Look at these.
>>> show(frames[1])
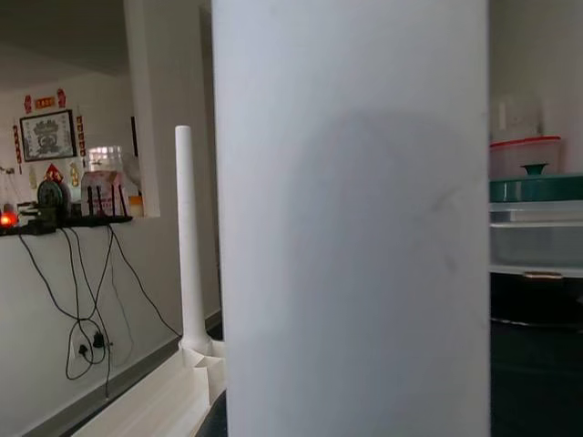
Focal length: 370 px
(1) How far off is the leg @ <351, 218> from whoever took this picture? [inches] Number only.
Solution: 3.2
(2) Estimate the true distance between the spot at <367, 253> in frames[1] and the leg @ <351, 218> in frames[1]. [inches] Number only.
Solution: 0.3
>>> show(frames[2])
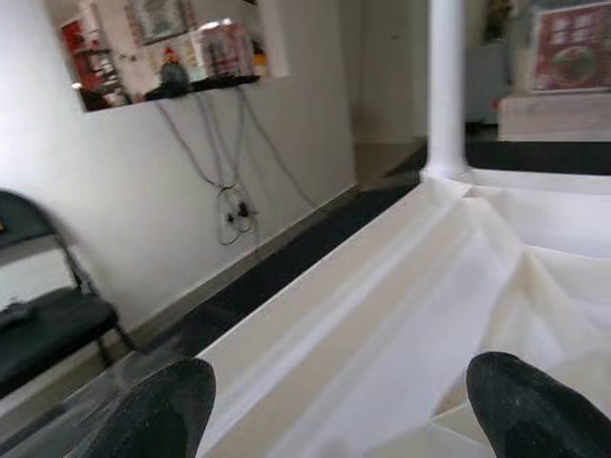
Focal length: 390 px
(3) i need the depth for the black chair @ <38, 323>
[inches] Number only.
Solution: 35.4
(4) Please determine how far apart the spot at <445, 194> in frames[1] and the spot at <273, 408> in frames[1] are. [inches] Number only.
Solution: 2.5
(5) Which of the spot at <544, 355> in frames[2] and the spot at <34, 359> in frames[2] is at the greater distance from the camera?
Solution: spot at <34, 359> in frames[2]
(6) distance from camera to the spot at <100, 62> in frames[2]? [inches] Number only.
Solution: 44.7
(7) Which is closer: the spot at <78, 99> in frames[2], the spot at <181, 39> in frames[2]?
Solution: spot at <78, 99> in frames[2]
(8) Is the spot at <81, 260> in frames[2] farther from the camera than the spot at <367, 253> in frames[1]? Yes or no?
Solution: yes
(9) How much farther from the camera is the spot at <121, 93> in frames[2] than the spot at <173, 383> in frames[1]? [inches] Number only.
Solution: 31.1
